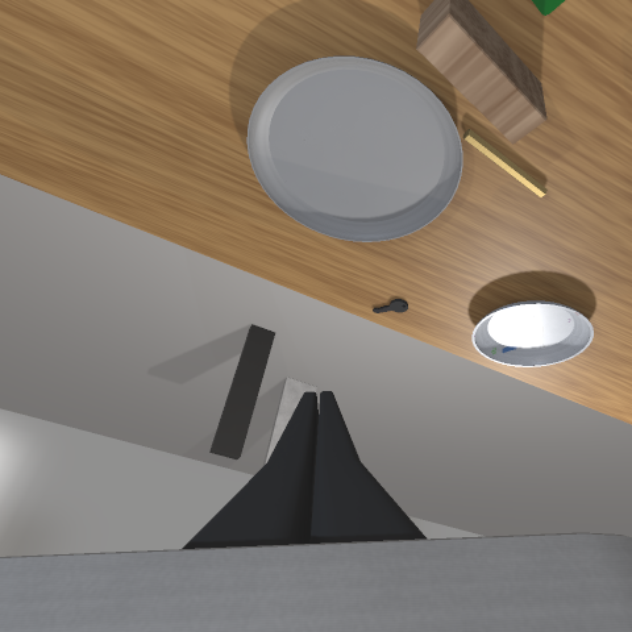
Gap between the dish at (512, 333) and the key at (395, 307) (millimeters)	70
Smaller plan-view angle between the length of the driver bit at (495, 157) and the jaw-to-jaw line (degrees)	35
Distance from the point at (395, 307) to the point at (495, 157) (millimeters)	199
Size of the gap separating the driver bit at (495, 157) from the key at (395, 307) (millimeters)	173
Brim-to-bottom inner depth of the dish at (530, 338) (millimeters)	13
